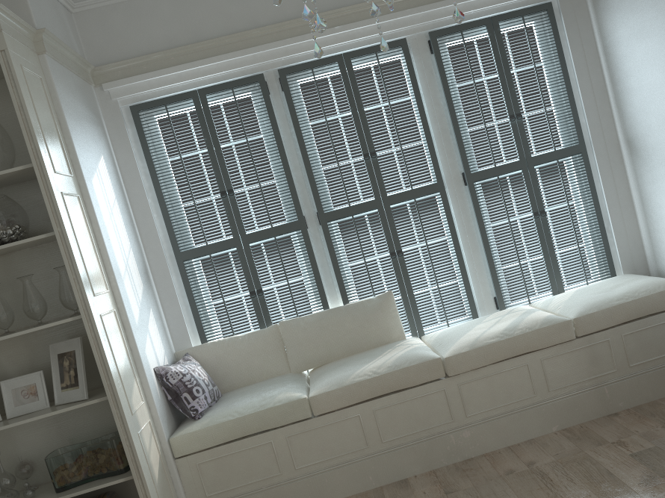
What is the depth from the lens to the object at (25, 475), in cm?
342.8
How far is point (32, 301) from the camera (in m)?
3.22
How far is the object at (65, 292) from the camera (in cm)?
329.0
